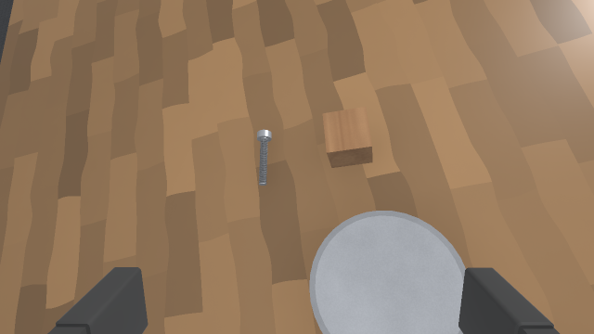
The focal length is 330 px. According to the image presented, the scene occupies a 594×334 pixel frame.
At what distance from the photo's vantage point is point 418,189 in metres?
0.223

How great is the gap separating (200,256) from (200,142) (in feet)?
0.306

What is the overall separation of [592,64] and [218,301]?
0.305m

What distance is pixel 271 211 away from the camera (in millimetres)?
240

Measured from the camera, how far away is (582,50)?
0.231 metres

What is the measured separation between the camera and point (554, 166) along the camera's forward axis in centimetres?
20.9

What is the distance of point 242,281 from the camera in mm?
227

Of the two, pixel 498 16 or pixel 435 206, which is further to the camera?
pixel 498 16

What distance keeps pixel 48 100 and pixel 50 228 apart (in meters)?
0.138

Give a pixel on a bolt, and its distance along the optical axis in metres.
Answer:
(264,144), 0.251 metres

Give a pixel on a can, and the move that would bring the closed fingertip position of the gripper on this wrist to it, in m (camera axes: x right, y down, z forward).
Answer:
(386, 277), offset (0.046, 0.016, 0.068)

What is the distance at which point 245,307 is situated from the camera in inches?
8.69

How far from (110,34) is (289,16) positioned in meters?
0.194

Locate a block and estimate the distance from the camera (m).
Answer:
(347, 137), 0.215 m

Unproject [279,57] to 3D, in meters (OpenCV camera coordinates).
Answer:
(-0.015, -0.096, 0.287)

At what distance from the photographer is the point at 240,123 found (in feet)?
0.892

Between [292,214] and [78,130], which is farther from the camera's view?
[78,130]

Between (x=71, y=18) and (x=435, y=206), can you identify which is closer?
(x=435, y=206)

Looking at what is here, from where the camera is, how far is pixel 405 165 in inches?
9.06

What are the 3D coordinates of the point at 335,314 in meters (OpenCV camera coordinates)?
(0.021, 0.079, 0.175)
